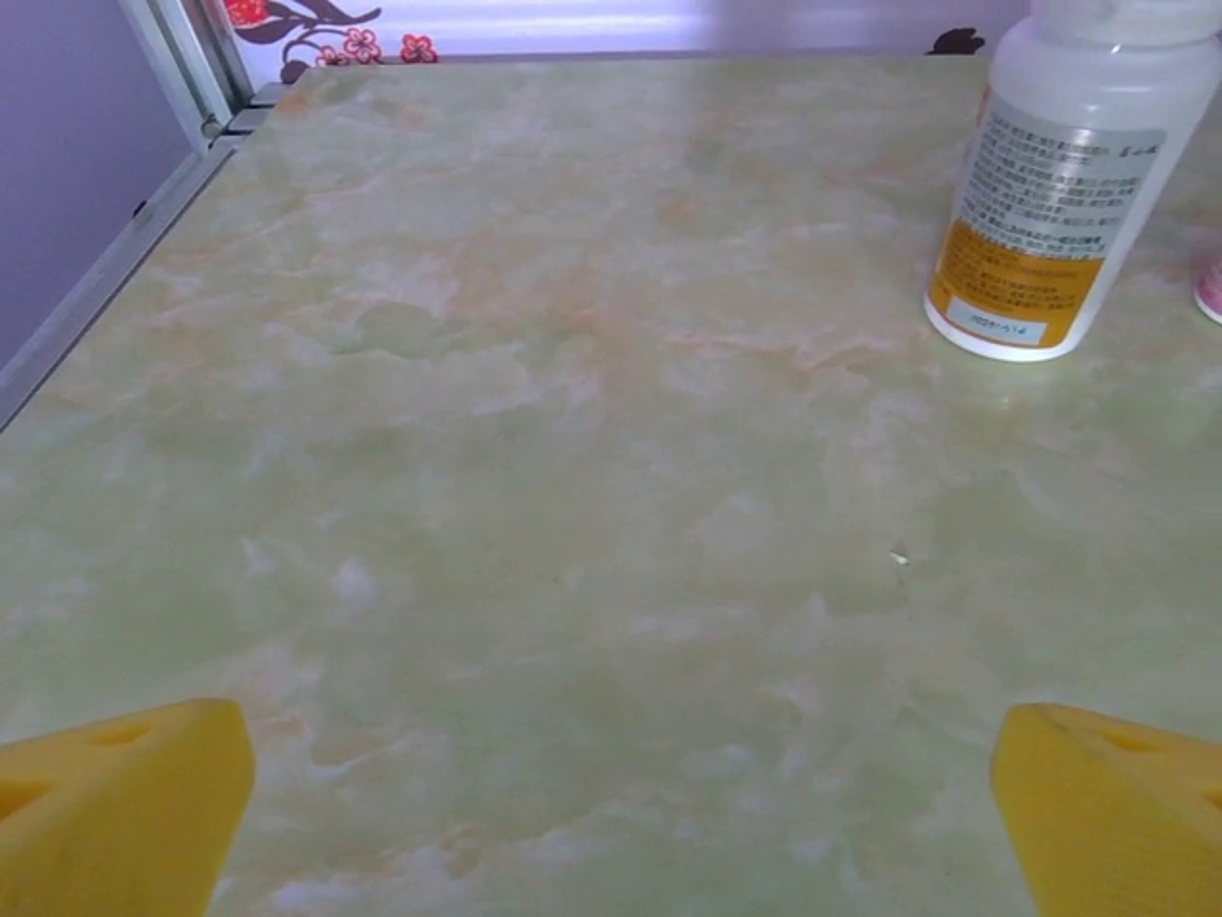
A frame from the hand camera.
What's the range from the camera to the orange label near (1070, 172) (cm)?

18.4 cm

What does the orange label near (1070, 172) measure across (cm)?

4.1 cm

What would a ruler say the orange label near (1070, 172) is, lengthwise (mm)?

62 mm

